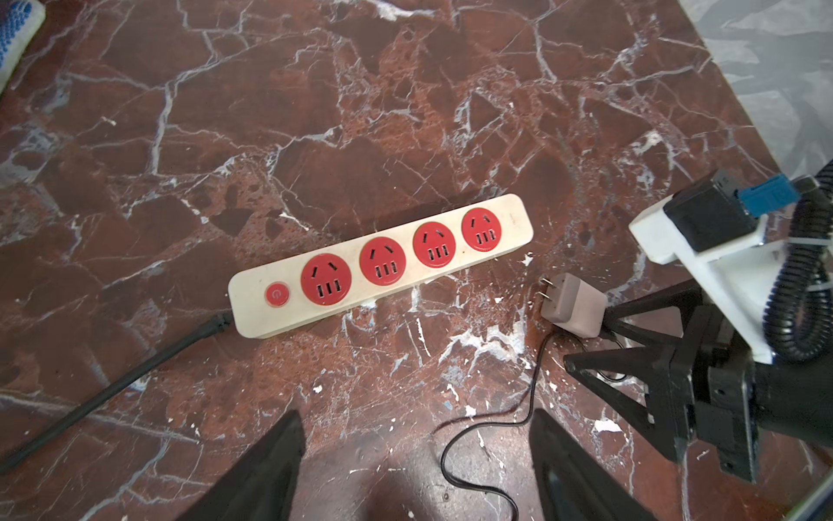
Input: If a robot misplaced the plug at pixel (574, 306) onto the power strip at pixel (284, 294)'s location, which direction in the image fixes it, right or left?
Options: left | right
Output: right
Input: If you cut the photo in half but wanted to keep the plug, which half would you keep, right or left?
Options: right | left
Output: right
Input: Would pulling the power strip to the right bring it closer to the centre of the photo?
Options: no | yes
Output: yes
